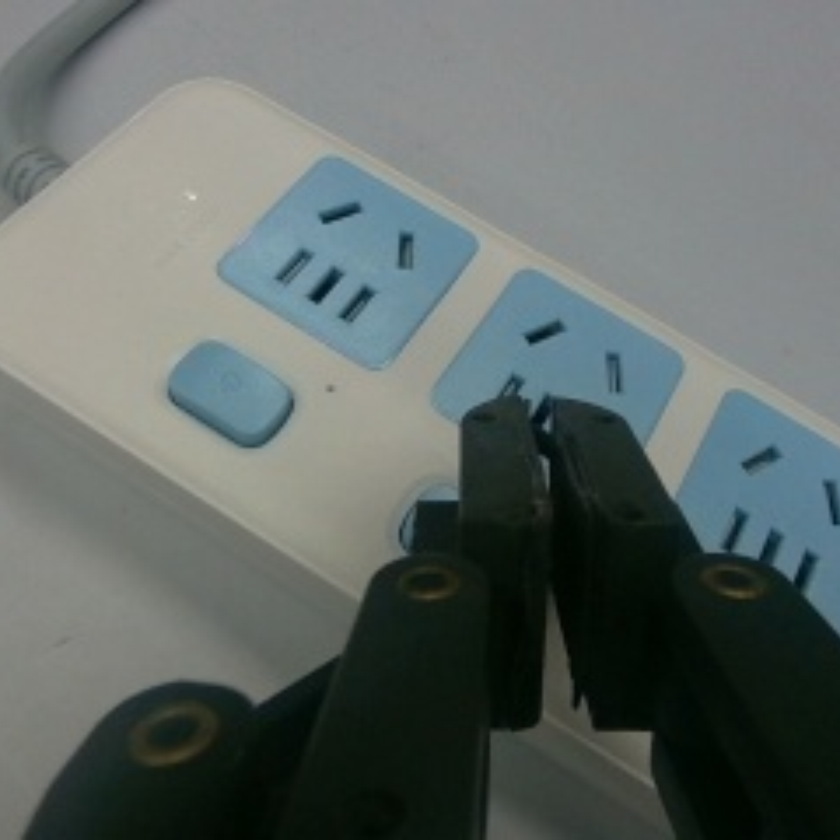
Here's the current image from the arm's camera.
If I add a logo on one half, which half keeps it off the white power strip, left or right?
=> Right
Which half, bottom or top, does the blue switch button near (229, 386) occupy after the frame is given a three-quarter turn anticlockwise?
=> Top
